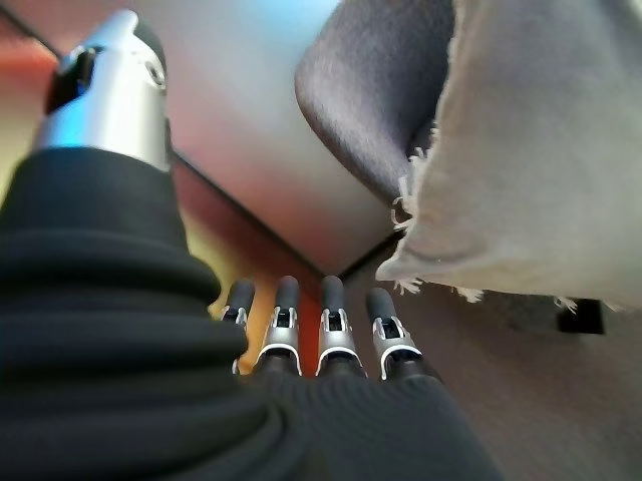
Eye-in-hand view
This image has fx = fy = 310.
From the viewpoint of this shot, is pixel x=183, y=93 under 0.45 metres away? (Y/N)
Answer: N
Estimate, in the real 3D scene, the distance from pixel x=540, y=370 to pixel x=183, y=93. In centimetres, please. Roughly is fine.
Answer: ~122 centimetres
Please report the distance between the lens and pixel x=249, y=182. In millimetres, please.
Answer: ~1213 millimetres
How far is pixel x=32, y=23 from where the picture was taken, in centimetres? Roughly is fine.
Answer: ~104 centimetres
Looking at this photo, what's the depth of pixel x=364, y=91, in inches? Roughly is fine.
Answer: ~33 inches
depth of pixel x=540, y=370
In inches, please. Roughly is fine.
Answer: ~25 inches
